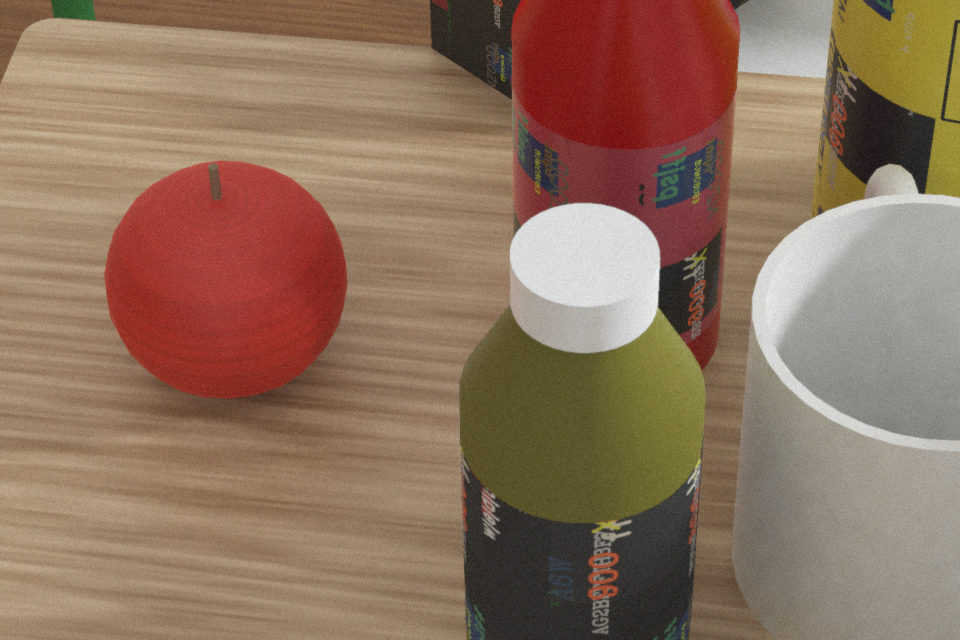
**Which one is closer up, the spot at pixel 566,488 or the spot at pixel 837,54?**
the spot at pixel 566,488

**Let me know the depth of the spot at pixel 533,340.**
518 mm

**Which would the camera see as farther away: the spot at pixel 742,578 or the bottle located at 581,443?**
the spot at pixel 742,578

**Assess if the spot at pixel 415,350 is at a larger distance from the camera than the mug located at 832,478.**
yes

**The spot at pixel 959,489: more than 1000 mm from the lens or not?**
no

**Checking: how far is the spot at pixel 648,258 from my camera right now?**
513 mm

